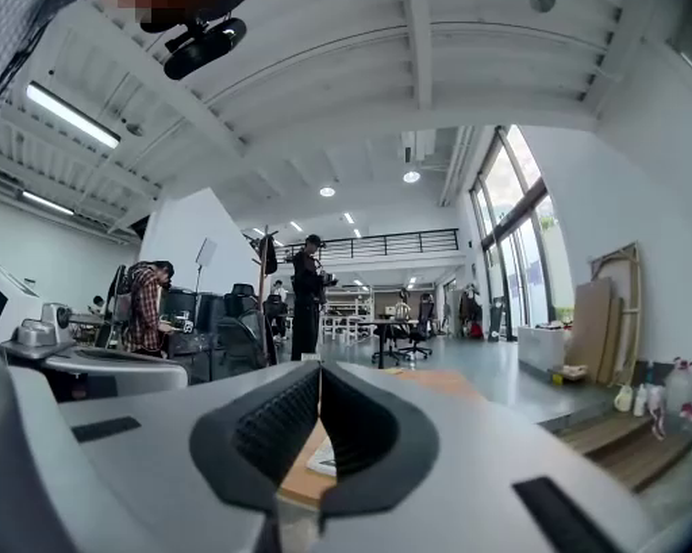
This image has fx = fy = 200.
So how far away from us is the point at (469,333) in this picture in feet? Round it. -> 16 feet
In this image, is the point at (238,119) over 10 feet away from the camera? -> no
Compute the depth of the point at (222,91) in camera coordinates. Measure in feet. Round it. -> 4 feet
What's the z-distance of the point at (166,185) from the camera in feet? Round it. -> 7 feet
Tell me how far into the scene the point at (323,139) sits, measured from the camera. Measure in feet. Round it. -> 5 feet
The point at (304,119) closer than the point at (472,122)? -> no
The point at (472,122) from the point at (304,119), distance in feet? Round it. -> 5 feet
